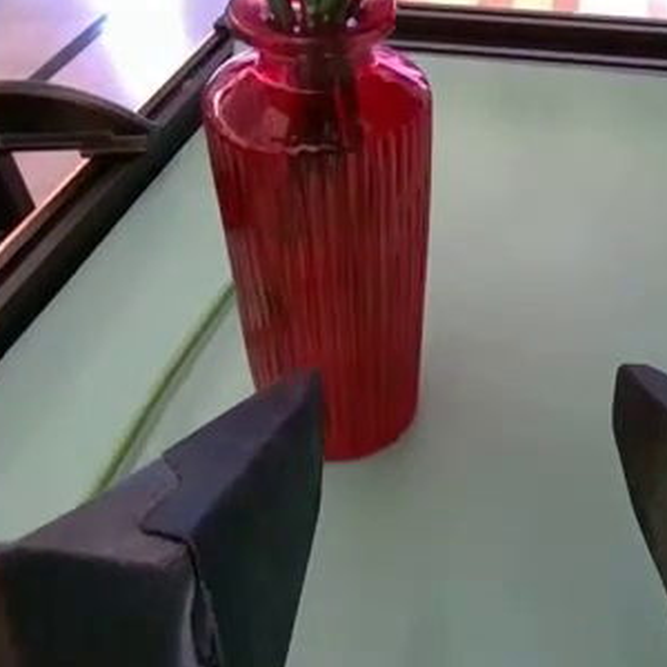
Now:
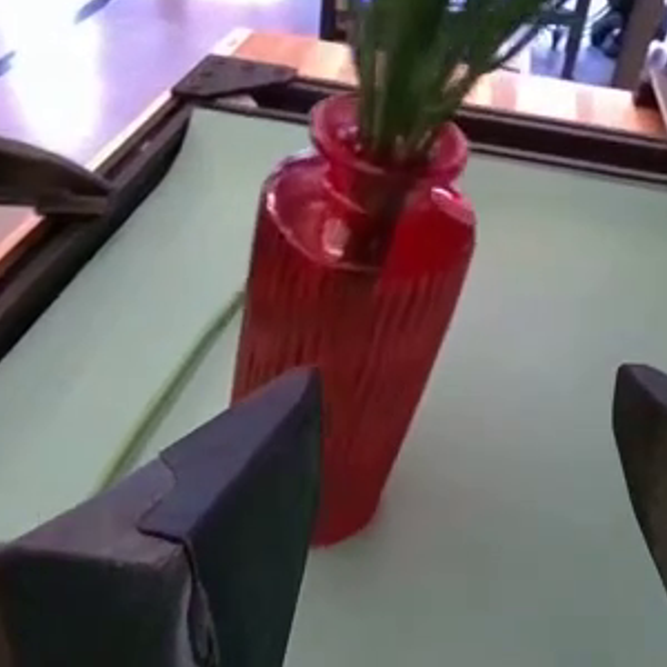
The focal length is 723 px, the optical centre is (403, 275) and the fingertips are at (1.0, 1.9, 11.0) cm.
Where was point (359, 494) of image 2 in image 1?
[385, 403]
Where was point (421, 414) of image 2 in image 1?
[432, 306]
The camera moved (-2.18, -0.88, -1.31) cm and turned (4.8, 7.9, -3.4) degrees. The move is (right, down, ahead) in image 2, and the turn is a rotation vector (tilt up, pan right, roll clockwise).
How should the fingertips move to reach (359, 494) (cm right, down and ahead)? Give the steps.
Same point in image 1: (385, 403)
Lens distortion: small
Without the rotation = (385, 403) rotated by (-4.8, -7.9, 3.4) degrees = (273, 465)
Disparity in x = 273 - 359 = -86 px
Pixels from centre = 273 - 403 = -130 px
Depth = (focal length * move right - pixels from centre * move ahead) / disparity = (723 * (-2.18) - (-130) * (-1.31)) / (-86) = (-1576.14 - 170.3) / (-86) = -1746.44 / (-86) = 20.3 cm
Right of the camera = (x - centre x) * depth / focal length = (359 - 403) * 20.3 / 723 = -1.2 cm
Down from the camera = (y - centre y) * depth / focal length = (494 - 275) * 20.3 / 723 = 6.1 cm
From the fingertips = (right, down, depth) - fingertips = (-1.2, 6.1, 20.3) - (1.0, 1.9, 11.0) = (-2.2, 4.2, 9.3) cm
Between the fingers? no
